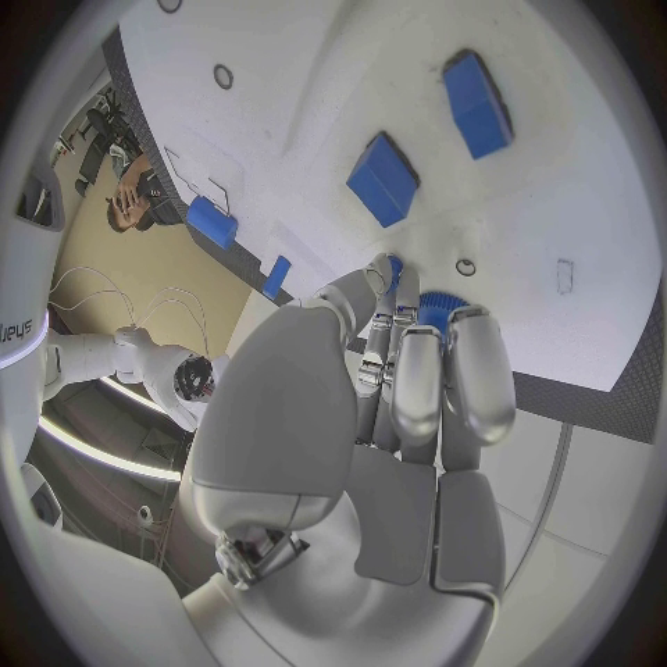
- Which of the spot at pixel x=291, y=175 and the spot at pixel x=439, y=147 is the camera farther from?
= spot at pixel x=291, y=175
- i need the depth for the blue toothed gear
(Unit: millimeters) Roughly is fine. Number only.
= 114
- I want the one farther from the camera, the spot at pixel x=228, y=327 or the spot at pixel x=430, y=321.
= spot at pixel x=228, y=327
